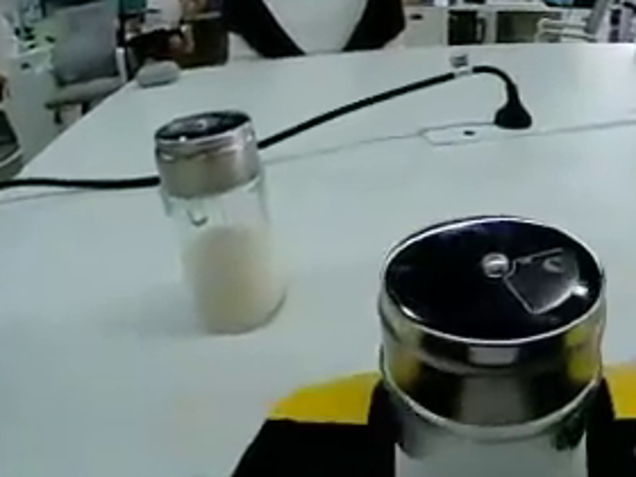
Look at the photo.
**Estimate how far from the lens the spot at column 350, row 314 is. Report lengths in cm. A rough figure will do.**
The camera is 22 centimetres from the spot at column 350, row 314.

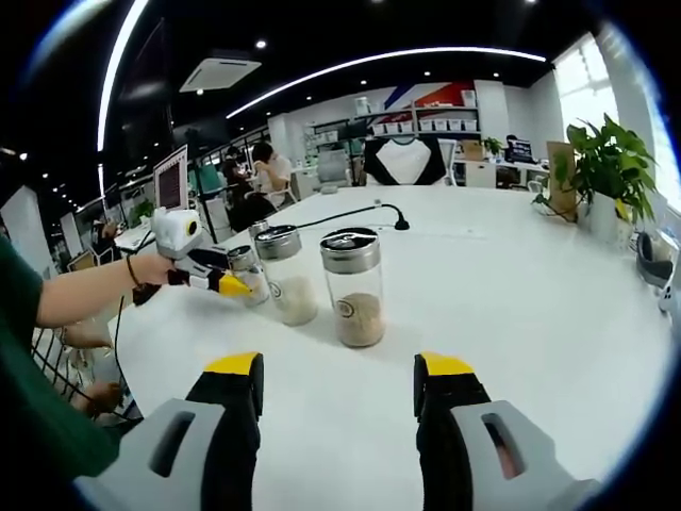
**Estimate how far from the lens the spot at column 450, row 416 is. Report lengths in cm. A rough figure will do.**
The camera is 5 centimetres from the spot at column 450, row 416.

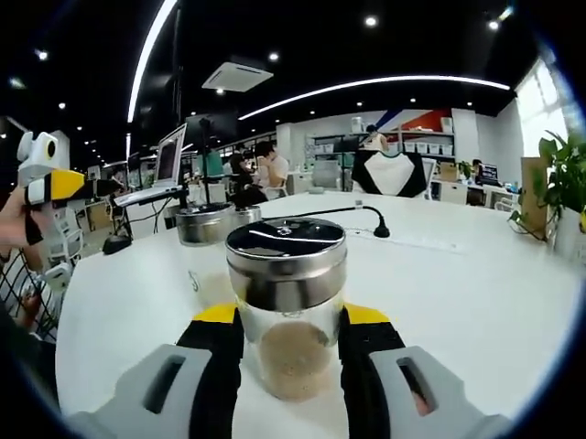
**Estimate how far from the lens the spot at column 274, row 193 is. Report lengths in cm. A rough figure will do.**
The camera is 223 centimetres from the spot at column 274, row 193.

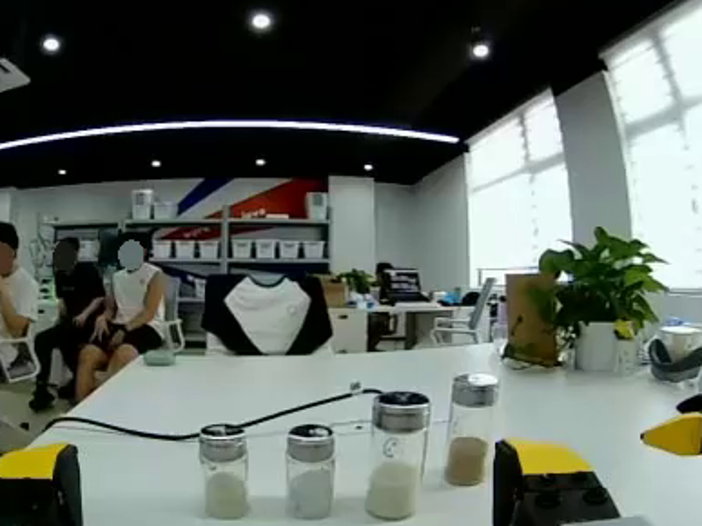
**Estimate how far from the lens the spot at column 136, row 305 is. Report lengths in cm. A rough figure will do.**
The camera is 240 centimetres from the spot at column 136, row 305.

